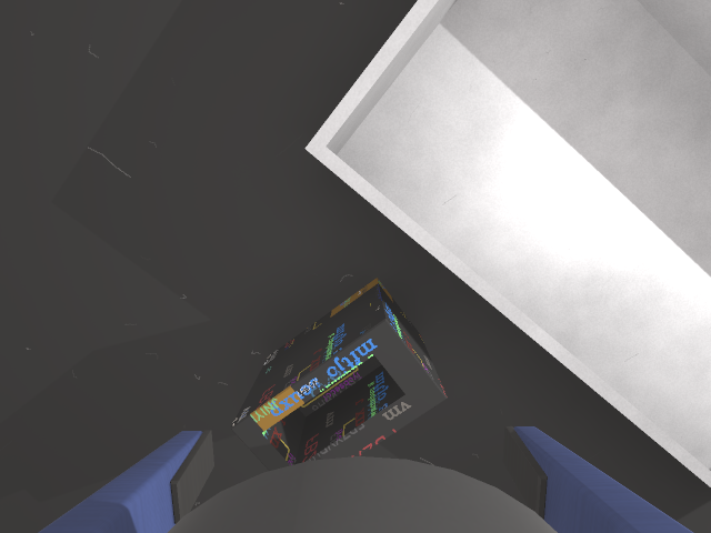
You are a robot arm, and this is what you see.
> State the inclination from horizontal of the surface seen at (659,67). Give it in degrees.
0
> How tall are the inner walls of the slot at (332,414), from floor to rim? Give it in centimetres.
3.2
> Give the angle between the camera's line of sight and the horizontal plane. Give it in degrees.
78
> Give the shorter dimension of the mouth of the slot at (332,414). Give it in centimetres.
1.8
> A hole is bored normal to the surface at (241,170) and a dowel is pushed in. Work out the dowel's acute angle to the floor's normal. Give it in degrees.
0
